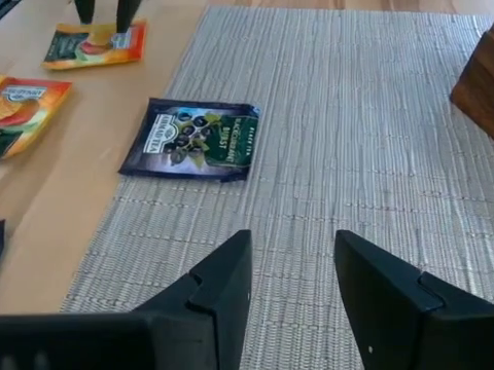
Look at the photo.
Q: Horizontally in the camera view, the space between the dark sachet at (x=193, y=144) and the mango sachet at (x=89, y=45) lies on which side of the dark sachet at (x=193, y=144), left or right?
A. right
B. left
A: B. left
Q: Taking horizontal pixel position as a number rising toward the right, does the mango sachet at (x=89, y=45) score higher than the dark sachet at (x=193, y=144)?
A. no
B. yes
A: A. no
